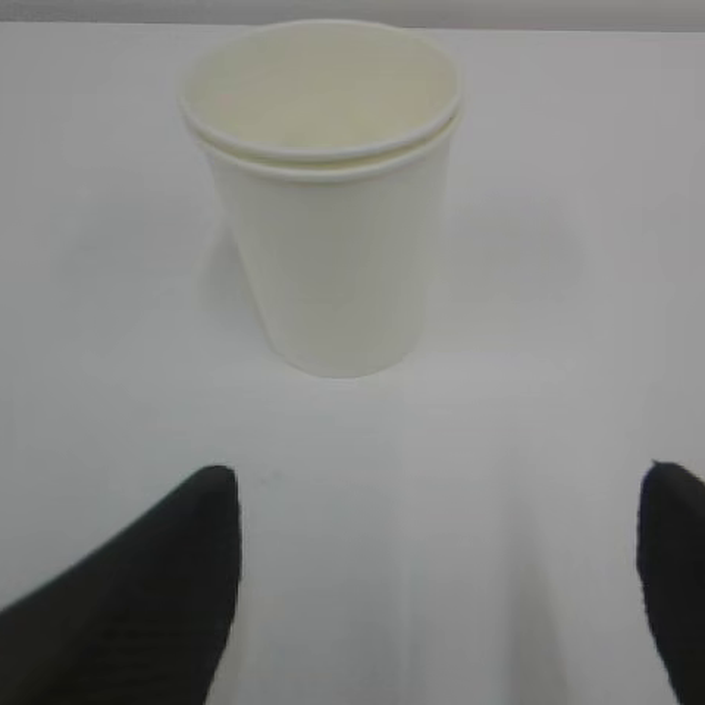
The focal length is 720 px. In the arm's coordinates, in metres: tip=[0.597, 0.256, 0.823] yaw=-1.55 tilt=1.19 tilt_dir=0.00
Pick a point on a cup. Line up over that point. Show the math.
Cup: at (331, 191)
Spot straight below the gripper: (422, 668)
Gap right in the picture ≈ -0.026 m
Gap up in the picture ≈ 0.080 m
Picture right, in the arm's axes = (cos(yaw), sin(yaw)) = (cos(-1.55), sin(-1.55)) = (0.021, -1.000)
Picture up, in the arm's axes = (-sin(yaw), cos(yaw)) = (1.000, 0.021)
Move = gap right × picture right + gap up × picture up = -0.026 × (0.021, -1.000) + 0.080 × (1.000, 0.021) = (0.079, 0.028) m
New position = tip + move = (0.597, 0.256) + (0.079, 0.028) = (0.676, 0.284) m
Distance to move = √(0.079² + 0.028²) = 0.084 m
Lined up before moving (within 0.02 m)? 0.084 ≥ 0.02, so no
